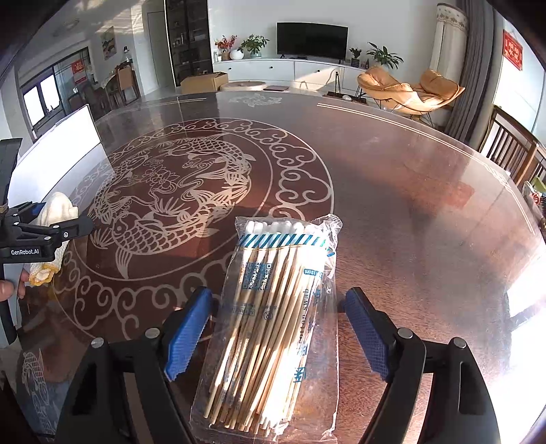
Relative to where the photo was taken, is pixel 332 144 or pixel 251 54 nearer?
pixel 332 144

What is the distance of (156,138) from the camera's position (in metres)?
0.26

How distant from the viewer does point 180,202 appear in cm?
17.0

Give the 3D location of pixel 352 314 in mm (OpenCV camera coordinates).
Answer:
(39, 41, 98)

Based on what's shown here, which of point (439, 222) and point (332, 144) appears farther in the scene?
point (332, 144)

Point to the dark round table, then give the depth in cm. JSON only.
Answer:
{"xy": [392, 192], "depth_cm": 17.9}

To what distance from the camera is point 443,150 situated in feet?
0.84

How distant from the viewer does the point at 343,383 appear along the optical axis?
88 mm

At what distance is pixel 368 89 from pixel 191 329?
5.911 ft

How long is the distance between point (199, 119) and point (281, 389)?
36.3 centimetres

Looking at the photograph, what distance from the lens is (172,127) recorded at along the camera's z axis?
0.28 metres

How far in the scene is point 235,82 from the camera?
7.417ft

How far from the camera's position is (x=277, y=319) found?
3.52 inches

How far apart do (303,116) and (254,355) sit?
318 millimetres

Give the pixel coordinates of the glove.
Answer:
[57, 207]

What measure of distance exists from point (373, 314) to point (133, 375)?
5.48 inches

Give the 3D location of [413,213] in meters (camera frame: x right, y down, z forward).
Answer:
(0.124, -0.018, 0.162)

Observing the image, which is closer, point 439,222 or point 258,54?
point 439,222

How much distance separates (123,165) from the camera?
8.73 inches
